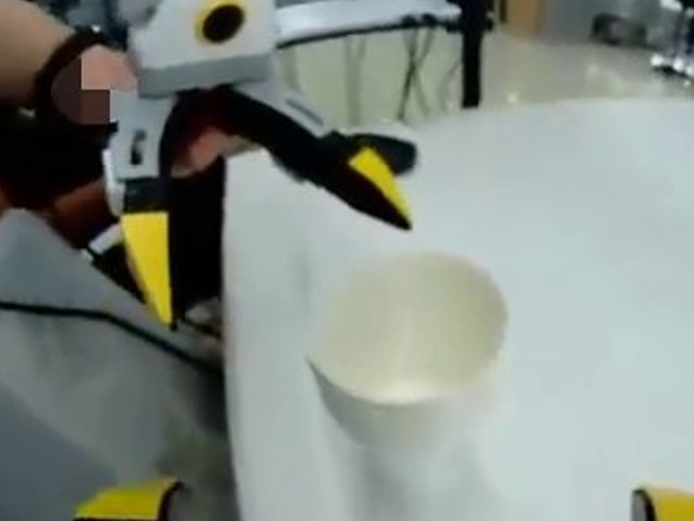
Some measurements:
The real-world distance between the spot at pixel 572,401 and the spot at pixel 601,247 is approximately 163 mm.
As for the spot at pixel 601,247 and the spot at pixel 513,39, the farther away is the spot at pixel 513,39.
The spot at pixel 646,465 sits 178 mm from the camera.
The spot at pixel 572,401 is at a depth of 219 mm.
